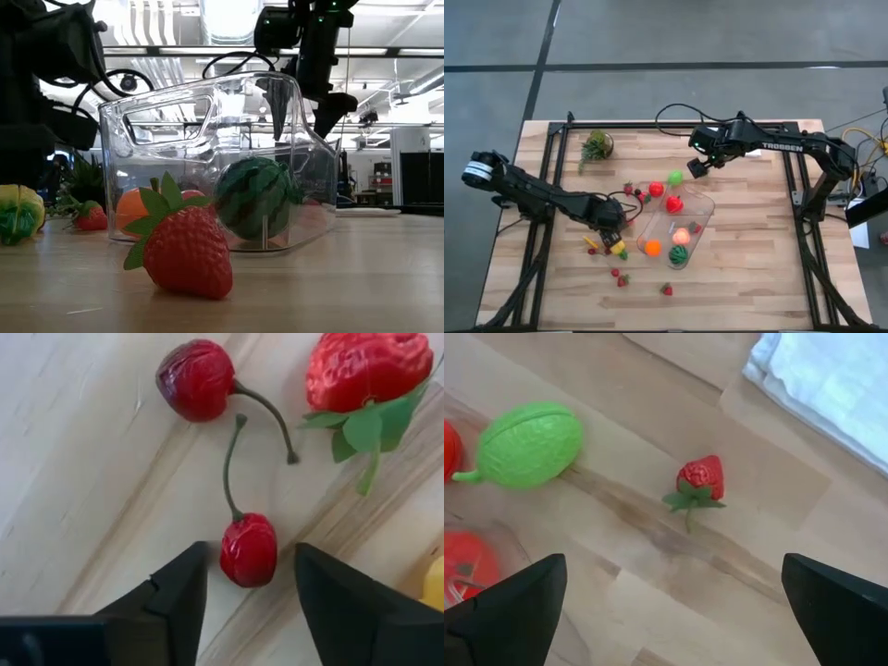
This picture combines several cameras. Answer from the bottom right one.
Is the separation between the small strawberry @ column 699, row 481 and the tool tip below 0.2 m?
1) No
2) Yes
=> 2
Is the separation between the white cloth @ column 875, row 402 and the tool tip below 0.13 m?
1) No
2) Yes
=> 1
